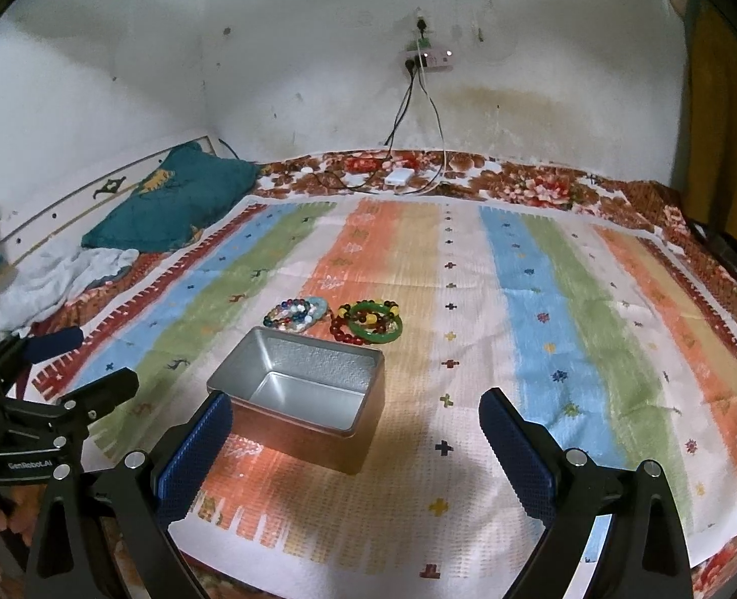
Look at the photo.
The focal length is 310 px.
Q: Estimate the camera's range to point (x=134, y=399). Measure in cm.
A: 29.0 cm
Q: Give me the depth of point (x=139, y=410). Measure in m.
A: 0.276 m
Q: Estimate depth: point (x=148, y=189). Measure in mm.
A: 798 mm
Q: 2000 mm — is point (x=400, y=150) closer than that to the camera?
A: yes
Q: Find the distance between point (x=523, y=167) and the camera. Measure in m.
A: 0.942 m
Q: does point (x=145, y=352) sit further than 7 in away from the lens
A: yes
